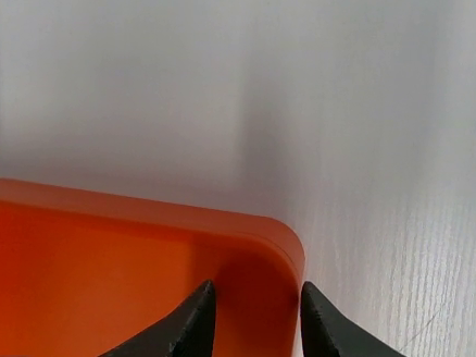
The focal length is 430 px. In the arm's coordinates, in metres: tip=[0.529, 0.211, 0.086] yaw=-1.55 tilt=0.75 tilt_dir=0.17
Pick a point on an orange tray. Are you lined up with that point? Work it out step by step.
Orange tray: at (47, 274)
Where the gripper would land if it went straight down: (256, 292)
Gap right in the picture ≈ -0.078 m
Gap up in the picture ≈ 0.005 m
Picture right, in the arm's axes = (cos(yaw), sin(yaw)) = (cos(-1.55), sin(-1.55)) = (0.021, -1.000)
Picture up, in the arm's axes = (-sin(yaw), cos(yaw)) = (1.000, 0.021)
Move = gap right · picture right + gap up · picture up = -0.078 · (0.021, -1.000) + 0.005 · (1.000, 0.021) = (0.003, 0.078) m
New position = tip + move = (0.529, 0.211) + (0.003, 0.078) = (0.532, 0.289) m
Distance to move = √(0.003² + 0.078²) = 0.078 m
Lined up (within 0.02 m)? 0.078 ≥ 0.02, so no
